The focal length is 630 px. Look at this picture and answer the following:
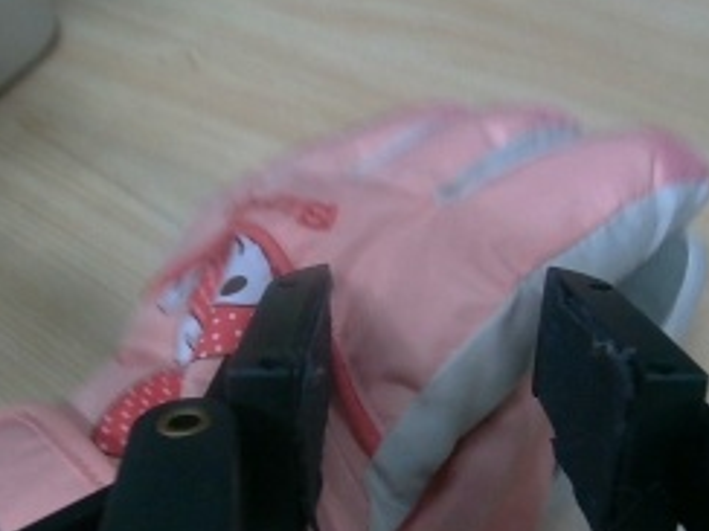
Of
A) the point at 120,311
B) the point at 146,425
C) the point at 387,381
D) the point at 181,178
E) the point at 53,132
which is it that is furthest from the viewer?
the point at 53,132

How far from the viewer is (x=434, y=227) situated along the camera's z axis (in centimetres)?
10.1

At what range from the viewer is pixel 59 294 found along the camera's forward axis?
0.715 ft

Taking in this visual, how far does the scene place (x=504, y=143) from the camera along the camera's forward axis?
0.12 m

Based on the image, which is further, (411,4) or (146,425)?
(411,4)

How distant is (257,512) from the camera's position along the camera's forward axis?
73 millimetres

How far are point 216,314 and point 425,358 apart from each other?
0.03 m

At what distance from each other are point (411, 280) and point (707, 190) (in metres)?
0.07

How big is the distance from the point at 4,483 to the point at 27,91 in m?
0.24

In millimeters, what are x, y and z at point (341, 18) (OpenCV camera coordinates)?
(-6, -109, 284)

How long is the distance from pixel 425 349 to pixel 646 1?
0.25 meters

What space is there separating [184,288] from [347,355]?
1.44 inches

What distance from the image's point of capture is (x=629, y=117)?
0.24 metres

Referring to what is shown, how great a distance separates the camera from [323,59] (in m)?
0.27

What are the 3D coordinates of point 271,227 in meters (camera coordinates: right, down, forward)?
(-0.014, -0.006, 0.108)

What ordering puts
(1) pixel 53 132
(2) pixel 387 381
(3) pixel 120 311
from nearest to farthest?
(2) pixel 387 381
(3) pixel 120 311
(1) pixel 53 132

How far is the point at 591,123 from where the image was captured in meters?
0.24

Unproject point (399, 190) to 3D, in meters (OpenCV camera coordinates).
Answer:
(0.008, -0.014, 0.115)

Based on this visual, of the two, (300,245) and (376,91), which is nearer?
(300,245)

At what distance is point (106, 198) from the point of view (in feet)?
0.79

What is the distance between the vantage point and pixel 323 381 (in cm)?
8.5

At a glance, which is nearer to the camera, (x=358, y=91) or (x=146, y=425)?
(x=146, y=425)

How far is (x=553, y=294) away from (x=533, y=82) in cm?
18.3
